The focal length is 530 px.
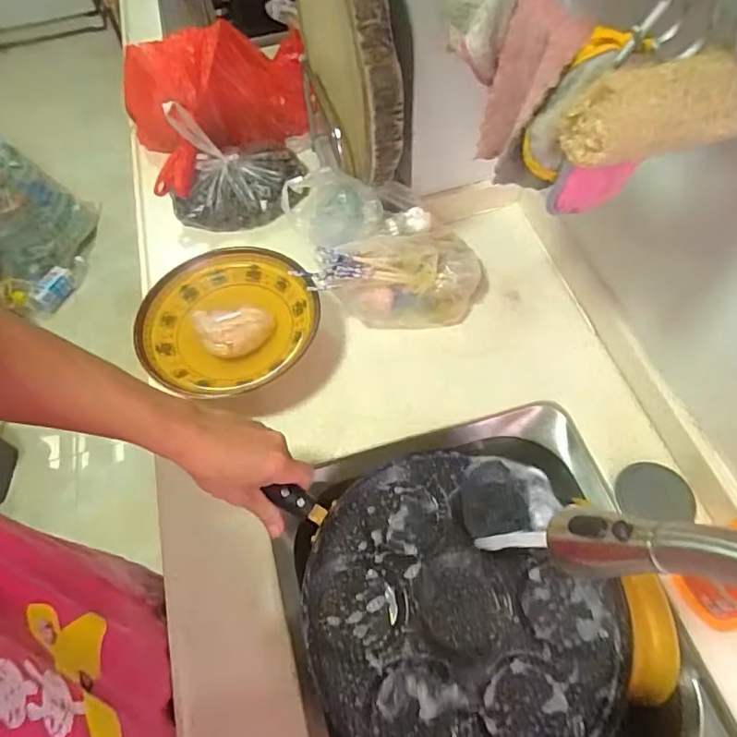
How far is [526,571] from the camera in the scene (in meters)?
0.534

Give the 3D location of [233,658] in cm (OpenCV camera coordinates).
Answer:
(-14.0, 29.9, 54.4)

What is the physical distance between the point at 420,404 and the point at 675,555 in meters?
0.415

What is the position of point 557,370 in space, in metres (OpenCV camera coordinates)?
(0.252, 0.003, 0.704)

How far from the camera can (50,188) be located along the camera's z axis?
194.3cm

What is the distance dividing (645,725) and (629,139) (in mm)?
627

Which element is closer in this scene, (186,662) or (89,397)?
(89,397)

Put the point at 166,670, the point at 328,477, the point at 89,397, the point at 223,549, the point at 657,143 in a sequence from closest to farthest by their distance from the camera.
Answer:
the point at 657,143
the point at 89,397
the point at 166,670
the point at 223,549
the point at 328,477

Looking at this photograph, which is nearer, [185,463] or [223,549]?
[185,463]

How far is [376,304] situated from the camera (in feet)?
2.382

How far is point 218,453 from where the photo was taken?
0.458m

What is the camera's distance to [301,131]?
0.959 metres

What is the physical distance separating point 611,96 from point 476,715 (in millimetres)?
493

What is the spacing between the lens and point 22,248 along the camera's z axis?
187.2 cm

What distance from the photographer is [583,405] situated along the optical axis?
670 millimetres

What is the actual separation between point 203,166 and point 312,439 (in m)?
0.491

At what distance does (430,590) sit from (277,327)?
374 millimetres

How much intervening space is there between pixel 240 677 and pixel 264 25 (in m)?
1.254

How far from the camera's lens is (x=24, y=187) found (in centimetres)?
179.6

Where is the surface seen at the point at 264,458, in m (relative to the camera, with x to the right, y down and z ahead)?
(-0.092, 0.080, 0.469)

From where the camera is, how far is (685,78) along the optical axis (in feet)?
1.014

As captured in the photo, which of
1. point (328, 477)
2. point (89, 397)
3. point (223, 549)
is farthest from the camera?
point (328, 477)

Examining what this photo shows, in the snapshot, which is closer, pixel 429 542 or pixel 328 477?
pixel 429 542
